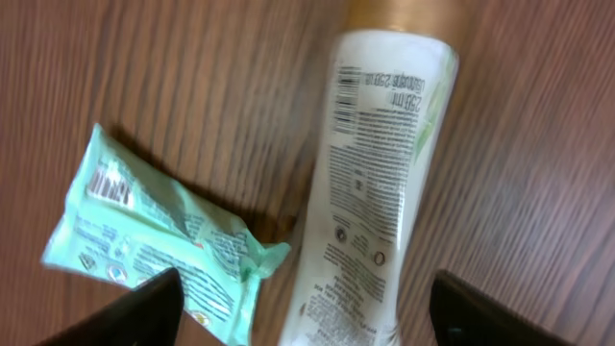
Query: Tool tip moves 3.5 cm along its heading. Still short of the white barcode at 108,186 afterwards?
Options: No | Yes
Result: Yes
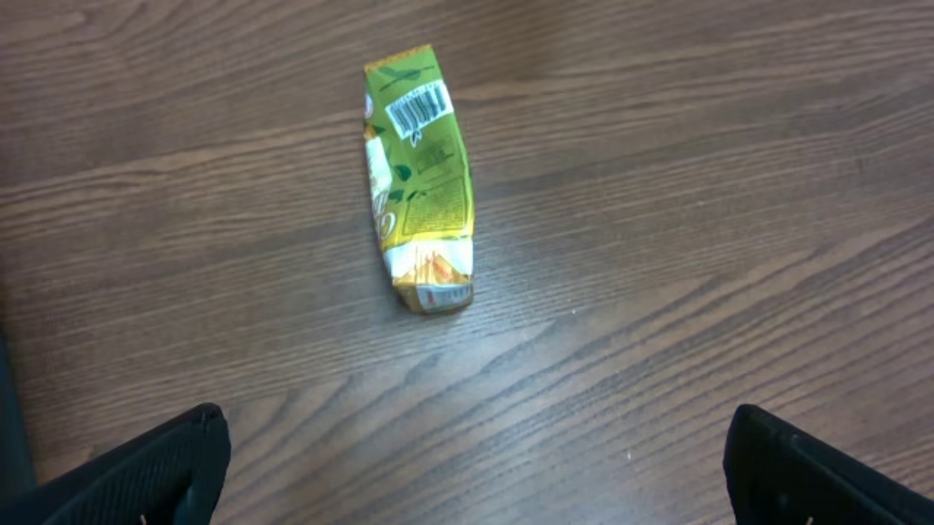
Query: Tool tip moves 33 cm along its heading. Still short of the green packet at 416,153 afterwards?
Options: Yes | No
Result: No
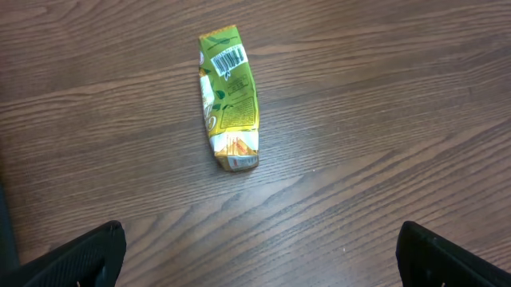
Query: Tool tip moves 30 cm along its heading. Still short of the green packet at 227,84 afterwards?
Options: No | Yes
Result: No
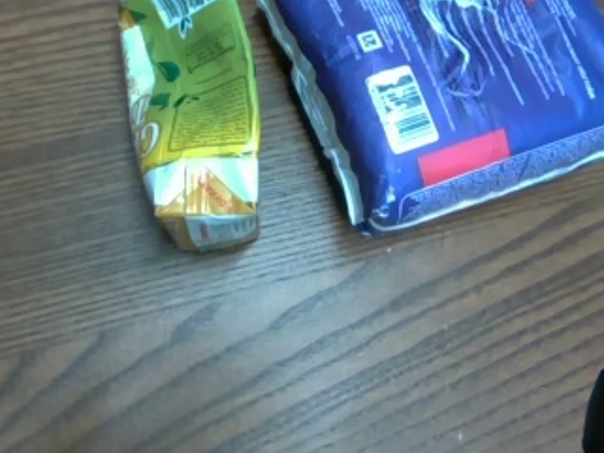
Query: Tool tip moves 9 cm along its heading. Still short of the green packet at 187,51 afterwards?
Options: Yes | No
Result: Yes
